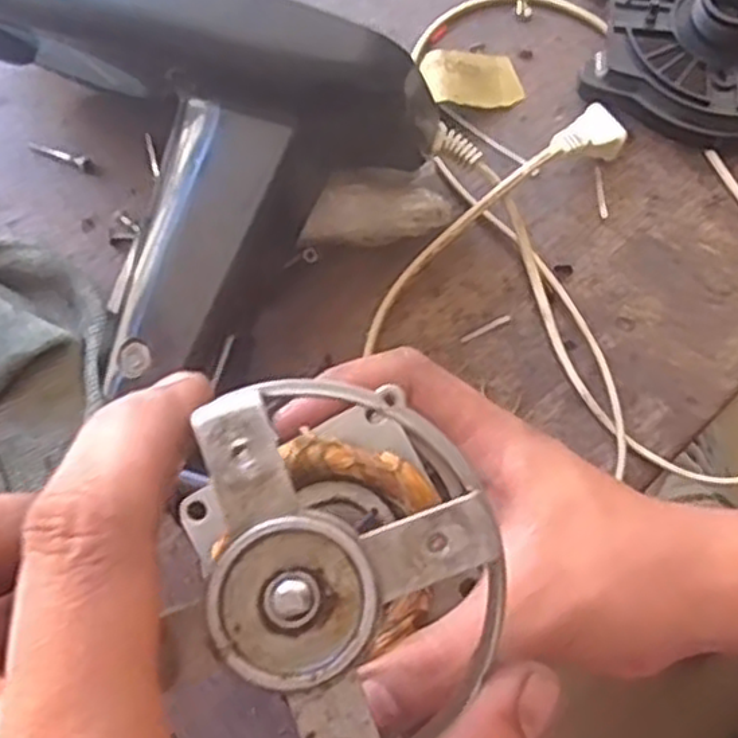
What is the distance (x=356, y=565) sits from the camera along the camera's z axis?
0.170 metres

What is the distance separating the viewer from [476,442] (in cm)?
28.5

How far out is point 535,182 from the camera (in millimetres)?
415

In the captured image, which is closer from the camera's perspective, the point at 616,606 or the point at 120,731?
the point at 120,731

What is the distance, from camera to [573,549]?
0.865 ft

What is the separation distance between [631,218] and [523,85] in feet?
0.302

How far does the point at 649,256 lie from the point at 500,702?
280mm

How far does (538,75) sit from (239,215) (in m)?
0.185

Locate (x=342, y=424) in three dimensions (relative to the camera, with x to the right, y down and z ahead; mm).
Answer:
(-7, 18, 282)

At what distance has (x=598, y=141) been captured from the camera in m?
0.397

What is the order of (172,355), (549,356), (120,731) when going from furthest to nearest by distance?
(549,356) > (172,355) > (120,731)

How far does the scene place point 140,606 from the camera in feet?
0.506

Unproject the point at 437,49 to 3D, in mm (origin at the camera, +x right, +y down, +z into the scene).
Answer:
(37, -162, 429)

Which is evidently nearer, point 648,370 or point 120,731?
point 120,731

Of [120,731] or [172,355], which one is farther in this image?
[172,355]

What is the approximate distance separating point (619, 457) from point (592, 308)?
0.074 metres

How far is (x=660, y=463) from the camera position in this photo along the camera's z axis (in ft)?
1.203

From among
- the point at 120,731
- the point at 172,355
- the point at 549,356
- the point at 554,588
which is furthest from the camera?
the point at 549,356

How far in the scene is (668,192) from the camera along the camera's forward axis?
409 mm

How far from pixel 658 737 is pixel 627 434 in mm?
520

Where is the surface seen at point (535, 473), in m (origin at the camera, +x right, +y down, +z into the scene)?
(0.056, 0.034, 0.279)

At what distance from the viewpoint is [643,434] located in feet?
1.234

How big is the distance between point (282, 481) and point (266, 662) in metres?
0.034
